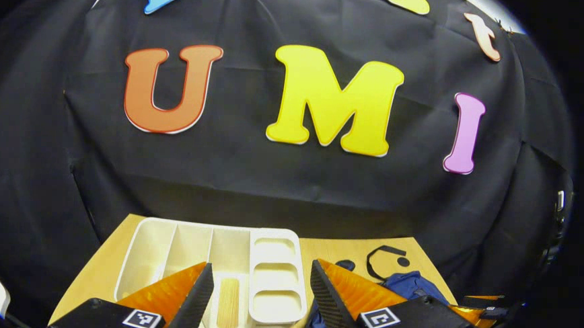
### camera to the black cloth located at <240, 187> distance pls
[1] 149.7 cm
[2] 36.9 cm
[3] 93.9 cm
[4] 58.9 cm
[4]

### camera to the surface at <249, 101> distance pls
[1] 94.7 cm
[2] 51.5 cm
[2]

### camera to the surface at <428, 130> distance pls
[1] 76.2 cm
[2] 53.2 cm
[2]

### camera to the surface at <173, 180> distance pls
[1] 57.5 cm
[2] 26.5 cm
[1]

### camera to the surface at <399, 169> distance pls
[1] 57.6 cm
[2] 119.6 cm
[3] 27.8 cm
[1]

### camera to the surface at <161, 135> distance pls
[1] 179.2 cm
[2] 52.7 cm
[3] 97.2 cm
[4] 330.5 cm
[2]

